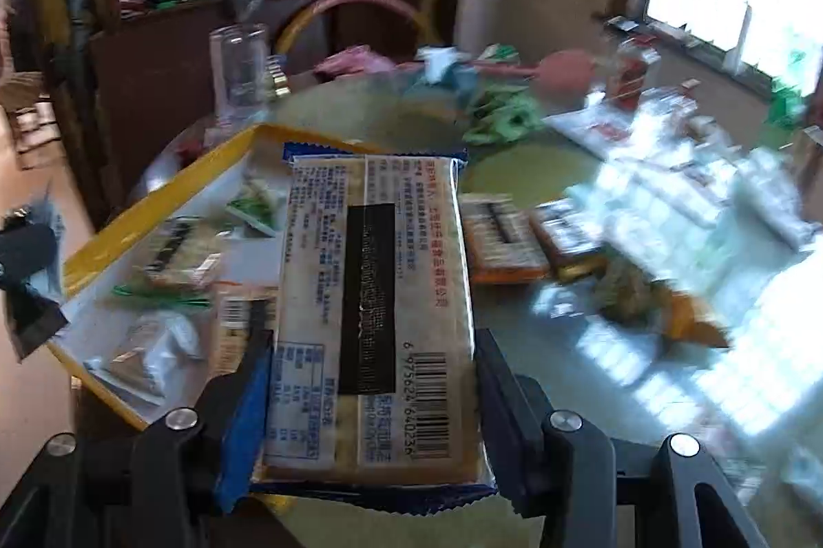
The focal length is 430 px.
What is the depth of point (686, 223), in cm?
43.7
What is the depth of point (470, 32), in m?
1.849
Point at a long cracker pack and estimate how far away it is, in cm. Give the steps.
Location: (374, 310)
Edge pixels: (277, 330), (472, 334)
Span in the image = √((472 - 277)² + (334 - 330)²) = 195 px
Physical span ≈ 5.2 cm
Depth = focal length · physical span / span in the image = 430 · 5.2 / 195 = 11.5 cm
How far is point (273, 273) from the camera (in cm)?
32.1
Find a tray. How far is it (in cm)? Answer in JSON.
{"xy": [153, 206], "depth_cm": 32.9}
